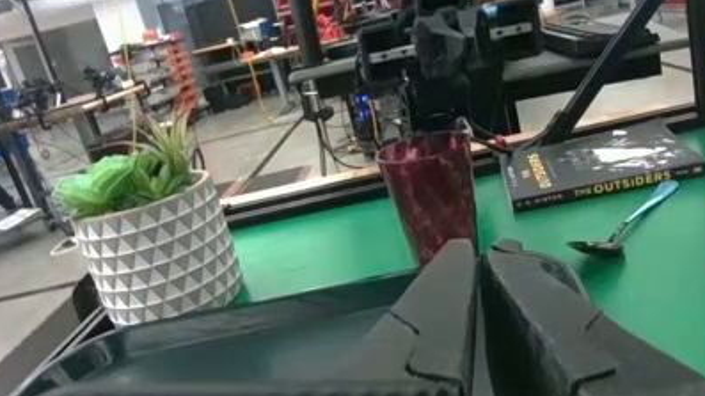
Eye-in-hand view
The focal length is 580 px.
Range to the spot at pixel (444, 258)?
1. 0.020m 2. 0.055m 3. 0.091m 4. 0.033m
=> 3. 0.091m
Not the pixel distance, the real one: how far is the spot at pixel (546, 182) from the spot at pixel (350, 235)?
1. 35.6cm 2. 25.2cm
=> 2. 25.2cm
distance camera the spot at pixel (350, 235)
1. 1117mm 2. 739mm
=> 2. 739mm
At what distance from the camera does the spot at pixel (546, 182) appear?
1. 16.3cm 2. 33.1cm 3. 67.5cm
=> 3. 67.5cm
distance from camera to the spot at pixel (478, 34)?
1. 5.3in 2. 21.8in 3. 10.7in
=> 2. 21.8in
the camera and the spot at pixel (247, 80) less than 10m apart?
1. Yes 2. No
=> 1. Yes
